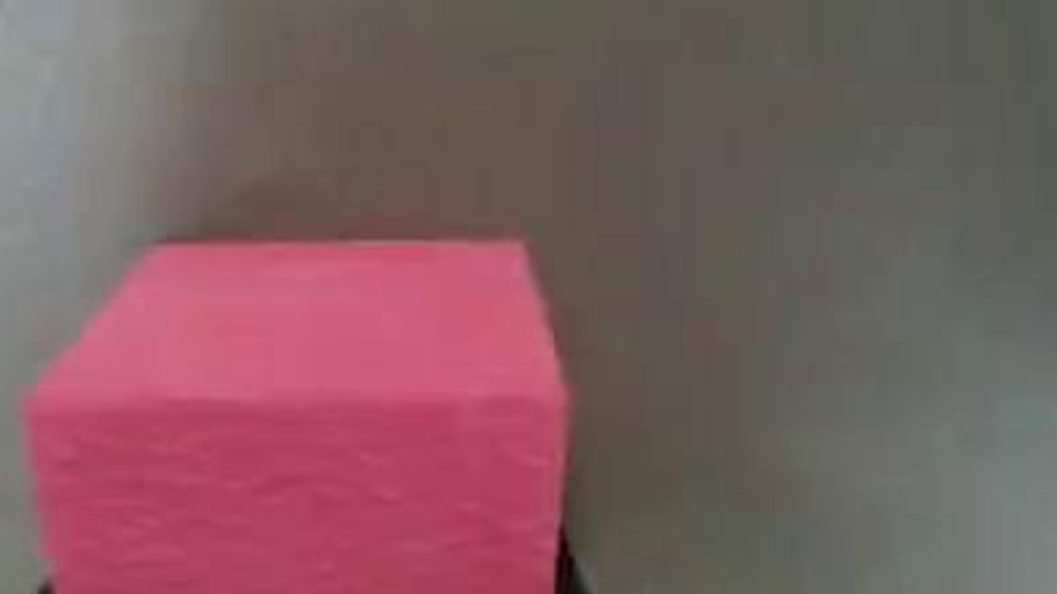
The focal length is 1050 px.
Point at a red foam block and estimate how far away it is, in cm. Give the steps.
Pixel: (302, 442)
Edges: (47, 545), (552, 545)
Span in pixels = 552 - 47 = 505 px
Physical span ≈ 5.4 cm
Depth = focal length · physical span / span in pixels = 1050 · 5.4 / 505 = 11.2 cm
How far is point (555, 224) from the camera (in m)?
0.159
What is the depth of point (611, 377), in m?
0.165
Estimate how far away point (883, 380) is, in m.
0.162
